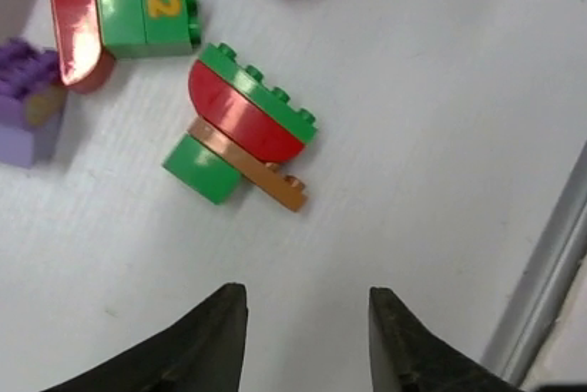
Were the purple lego at (9, 87) moved across to the gripper's other side, would it appear left of the gripper in the image?
Answer:
no
Imagine looking back at the camera from the far side of the scene. Would the purple lego at (9, 87) be on your right or left compared to the green lego at (245, 80)?
Answer:
right
